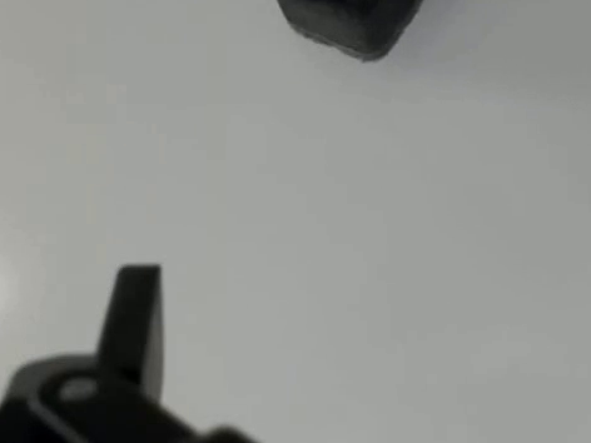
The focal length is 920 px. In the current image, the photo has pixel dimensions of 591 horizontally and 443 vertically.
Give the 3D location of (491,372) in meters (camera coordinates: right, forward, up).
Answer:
(0.072, 0.348, -0.056)

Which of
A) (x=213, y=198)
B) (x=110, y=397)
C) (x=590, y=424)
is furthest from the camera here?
(x=213, y=198)

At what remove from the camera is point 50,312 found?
14.83 inches

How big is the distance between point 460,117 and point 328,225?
0.069m

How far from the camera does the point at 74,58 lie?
40.5 cm

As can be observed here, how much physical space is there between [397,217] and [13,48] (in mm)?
191

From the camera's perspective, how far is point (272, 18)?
0.395 metres

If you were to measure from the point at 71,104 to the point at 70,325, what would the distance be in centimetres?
9.9

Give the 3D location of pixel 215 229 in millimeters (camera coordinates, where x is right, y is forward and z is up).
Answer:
(-33, 376, -3)

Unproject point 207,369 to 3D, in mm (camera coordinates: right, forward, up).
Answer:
(-35, 361, -58)

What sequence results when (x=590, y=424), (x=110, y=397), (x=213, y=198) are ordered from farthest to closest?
(x=213, y=198) → (x=590, y=424) → (x=110, y=397)

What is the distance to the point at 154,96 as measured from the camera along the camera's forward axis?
0.394m

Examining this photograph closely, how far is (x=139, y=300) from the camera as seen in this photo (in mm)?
139

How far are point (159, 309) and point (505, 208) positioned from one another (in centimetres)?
24.5

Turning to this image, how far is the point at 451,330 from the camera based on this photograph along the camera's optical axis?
1.160 feet

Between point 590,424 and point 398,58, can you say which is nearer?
point 590,424

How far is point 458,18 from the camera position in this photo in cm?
38.4

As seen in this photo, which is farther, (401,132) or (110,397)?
(401,132)

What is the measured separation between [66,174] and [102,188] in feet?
0.058

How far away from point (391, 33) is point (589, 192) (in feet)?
0.320

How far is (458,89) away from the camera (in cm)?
37.7

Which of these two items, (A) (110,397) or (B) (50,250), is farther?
(B) (50,250)

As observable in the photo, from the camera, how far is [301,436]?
1.149 ft
